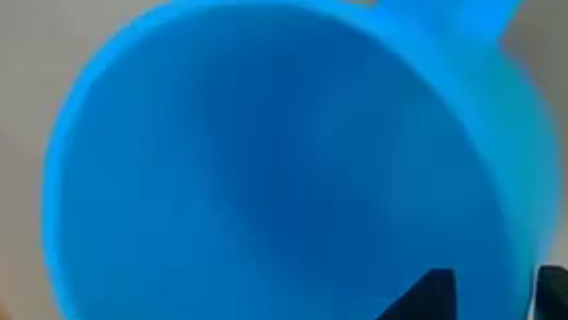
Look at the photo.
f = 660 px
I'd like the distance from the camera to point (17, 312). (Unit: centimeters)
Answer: 27.2 centimeters.
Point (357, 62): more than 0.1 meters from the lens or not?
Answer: Yes.
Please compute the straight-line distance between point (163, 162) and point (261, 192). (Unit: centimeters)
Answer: 2.7 centimeters.
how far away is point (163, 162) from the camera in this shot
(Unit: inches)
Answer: 5.4 inches.
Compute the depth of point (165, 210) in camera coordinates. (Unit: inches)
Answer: 5.6 inches.
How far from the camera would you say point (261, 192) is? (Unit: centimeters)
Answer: 15.7 centimeters.
